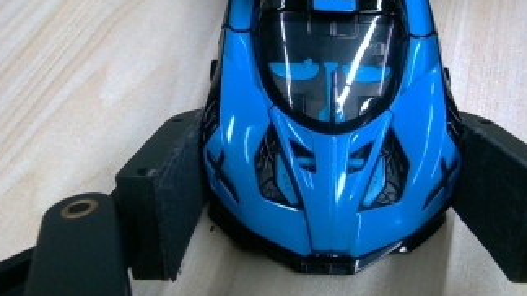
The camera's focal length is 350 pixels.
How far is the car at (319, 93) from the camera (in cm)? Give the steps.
Real size ≈ 5.8 cm
Edges: (209, 93), (449, 93)
Size in pixels = 449 - 209 = 240 px
Distance from the camera = focal length * real size / size in pixels = 350 * 5.8 / 240 = 8.5 cm
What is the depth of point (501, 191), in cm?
7.1
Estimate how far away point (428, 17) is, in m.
0.09
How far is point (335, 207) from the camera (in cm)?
8.5
